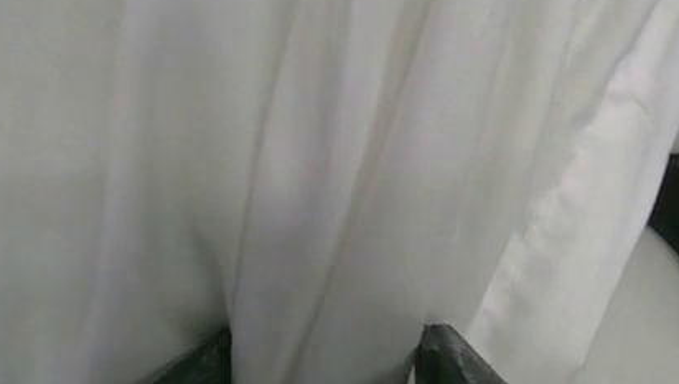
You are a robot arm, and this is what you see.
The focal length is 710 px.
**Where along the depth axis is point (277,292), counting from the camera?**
131 mm

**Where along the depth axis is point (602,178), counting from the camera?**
154 mm

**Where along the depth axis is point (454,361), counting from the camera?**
128 mm

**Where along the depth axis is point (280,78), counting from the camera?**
129 mm

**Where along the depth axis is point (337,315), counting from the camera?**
134 mm

